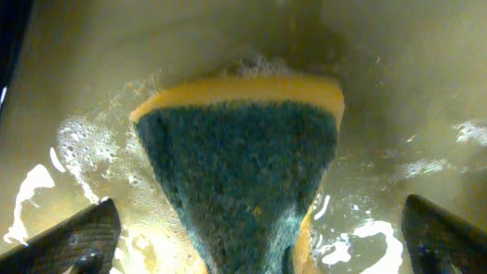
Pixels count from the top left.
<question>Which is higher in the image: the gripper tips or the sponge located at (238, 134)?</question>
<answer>the sponge located at (238, 134)</answer>
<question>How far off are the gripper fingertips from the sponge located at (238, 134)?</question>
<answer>37mm</answer>
